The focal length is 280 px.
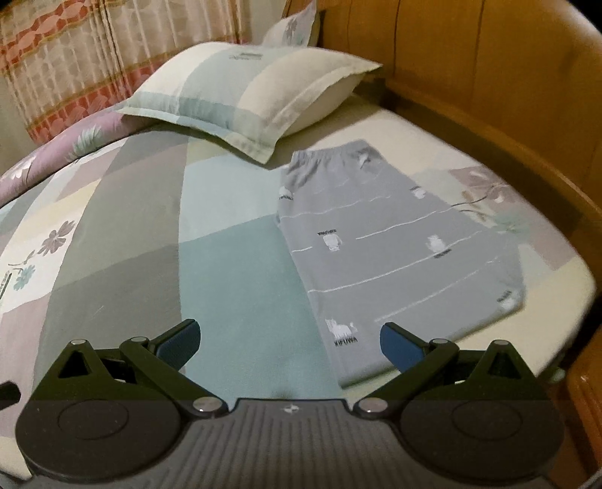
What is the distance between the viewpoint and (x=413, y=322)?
8.12 inches

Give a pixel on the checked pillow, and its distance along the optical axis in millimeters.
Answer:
(256,91), 433 millimeters

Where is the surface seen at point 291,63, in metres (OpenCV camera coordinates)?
(0.002, -0.380, 0.453)

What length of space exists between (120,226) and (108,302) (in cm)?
16.3

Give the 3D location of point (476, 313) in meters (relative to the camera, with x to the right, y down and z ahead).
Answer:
(0.160, 0.047, 0.199)

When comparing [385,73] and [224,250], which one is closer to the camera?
[224,250]

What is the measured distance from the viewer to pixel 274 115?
1.397 ft

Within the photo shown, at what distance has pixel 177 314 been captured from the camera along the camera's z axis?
0.265 metres

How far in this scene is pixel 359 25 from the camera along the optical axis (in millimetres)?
585

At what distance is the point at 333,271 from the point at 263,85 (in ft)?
1.249

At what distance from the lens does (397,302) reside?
0.221 meters

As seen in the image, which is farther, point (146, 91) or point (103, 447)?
point (146, 91)

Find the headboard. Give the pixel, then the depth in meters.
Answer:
(489, 67), 0.289 meters

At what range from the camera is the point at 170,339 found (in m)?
0.096

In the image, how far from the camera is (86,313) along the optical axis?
27.8 cm

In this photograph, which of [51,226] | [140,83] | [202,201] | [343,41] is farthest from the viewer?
[140,83]

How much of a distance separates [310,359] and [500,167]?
42.0 cm

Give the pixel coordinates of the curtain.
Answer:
(75, 56)

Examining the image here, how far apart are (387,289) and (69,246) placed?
0.513 metres

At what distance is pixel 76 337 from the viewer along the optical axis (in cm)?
25.2

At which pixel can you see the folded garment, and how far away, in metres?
(394, 255), 0.253 metres

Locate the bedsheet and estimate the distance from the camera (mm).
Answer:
[233, 271], 295 mm
